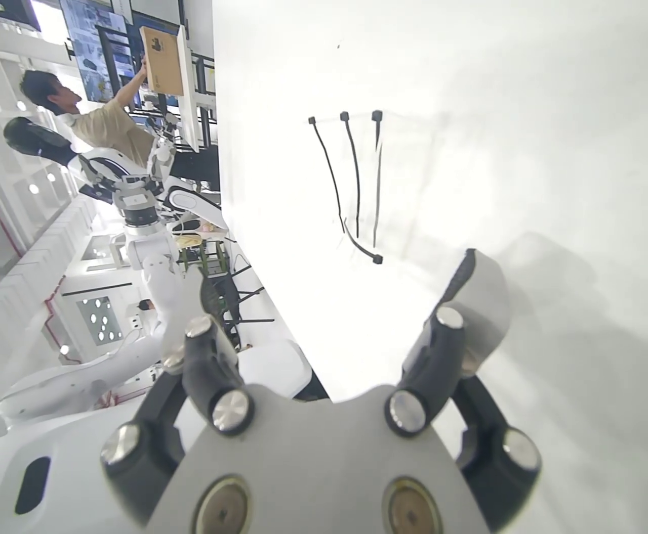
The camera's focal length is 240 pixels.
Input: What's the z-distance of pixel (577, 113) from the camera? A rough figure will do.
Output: Roughly 9 cm.
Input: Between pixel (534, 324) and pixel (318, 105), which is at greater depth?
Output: Pixel (318, 105).
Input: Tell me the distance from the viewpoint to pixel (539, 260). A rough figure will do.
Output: Roughly 11 cm.
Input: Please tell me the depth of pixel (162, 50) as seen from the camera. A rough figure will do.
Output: Roughly 122 cm.
